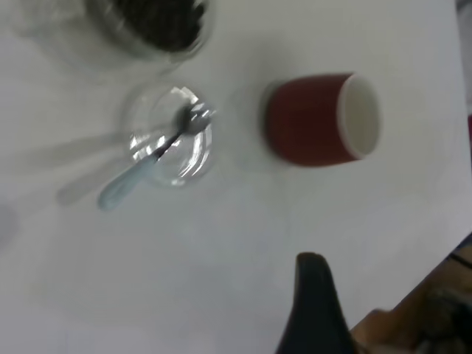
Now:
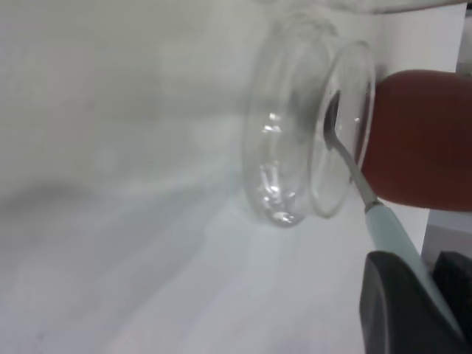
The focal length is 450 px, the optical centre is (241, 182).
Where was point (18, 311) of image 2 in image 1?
[20, 218]
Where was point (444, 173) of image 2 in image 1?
[314, 139]
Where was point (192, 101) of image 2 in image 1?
[88, 133]
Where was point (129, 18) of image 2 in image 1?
[42, 110]
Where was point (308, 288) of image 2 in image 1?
[243, 230]
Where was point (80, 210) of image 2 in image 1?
[38, 182]
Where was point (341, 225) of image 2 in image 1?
[271, 189]
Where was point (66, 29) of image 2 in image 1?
[15, 121]
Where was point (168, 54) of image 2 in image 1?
[67, 118]
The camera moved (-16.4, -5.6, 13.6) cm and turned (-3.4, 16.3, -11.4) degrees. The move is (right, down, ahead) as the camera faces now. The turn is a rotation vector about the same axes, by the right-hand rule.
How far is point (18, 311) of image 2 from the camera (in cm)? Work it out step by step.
Match in image 1: (20, 218)
Lens distortion: small
Corrected for the turn = (20, 218) rotated by (3.4, -16.3, 11.4) degrees = (-171, 127)
Shift in x = -171 − 18 = -189 px
Pixels from centre = -171 − 241 = -412 px
Depth = (focal length × move right − pixels from centre × move ahead) / shift = (450 × (-16.4) − (-412) × 13.6) / (-189) = (-7380 − (-5603.2)) / (-189) = -1776.8 / (-189) = 9.4 cm
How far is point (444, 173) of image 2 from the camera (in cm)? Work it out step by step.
Match in image 1: (314, 139)
Lens distortion: small
Corrected for the turn = (314, 139) rotated by (3.4, -16.3, 11.4) degrees = (196, 115)
Shift in x = 196 − 444 = -248 px
Pixels from centre = 196 − 241 = -45 px
Depth = (focal length × move right − pixels from centre × move ahead) / shift = (450 × (-16.4) − (-45) × 13.6) / (-248) = (-7380 − (-612)) / (-248) = -6768 / (-248) = 27.3 cm
